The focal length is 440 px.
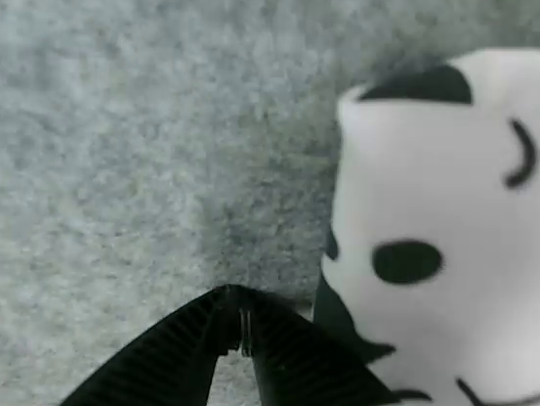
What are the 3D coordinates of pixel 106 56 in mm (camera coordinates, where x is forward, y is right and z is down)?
(85, -31, -28)

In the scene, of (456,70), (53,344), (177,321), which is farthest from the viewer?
(53,344)

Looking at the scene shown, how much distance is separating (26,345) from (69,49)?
8.8 centimetres

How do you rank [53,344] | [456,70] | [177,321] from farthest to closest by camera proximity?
[53,344], [177,321], [456,70]

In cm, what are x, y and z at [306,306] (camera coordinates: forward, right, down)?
(11.8, 1.0, 2.8)

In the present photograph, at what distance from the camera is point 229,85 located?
0.09 meters

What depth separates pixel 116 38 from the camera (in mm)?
83

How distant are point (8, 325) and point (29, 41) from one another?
0.262 feet

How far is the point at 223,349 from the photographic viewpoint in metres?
0.11

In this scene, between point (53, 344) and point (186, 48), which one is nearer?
point (186, 48)

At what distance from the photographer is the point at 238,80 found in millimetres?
87

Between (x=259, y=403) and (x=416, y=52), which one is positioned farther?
(x=259, y=403)

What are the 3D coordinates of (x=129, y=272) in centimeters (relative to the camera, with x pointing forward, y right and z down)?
(11.2, -3.6, 1.8)

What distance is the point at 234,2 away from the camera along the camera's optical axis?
8.0 centimetres

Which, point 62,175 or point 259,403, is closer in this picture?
point 62,175

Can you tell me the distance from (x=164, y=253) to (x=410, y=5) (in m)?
0.07

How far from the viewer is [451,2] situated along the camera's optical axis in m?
0.08

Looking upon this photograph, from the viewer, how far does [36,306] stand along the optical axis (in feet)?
0.39

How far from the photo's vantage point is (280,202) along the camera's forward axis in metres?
0.10

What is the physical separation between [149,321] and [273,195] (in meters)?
0.05

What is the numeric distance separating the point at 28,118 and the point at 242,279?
60 millimetres

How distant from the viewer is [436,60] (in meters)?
0.08

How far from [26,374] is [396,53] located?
134 mm
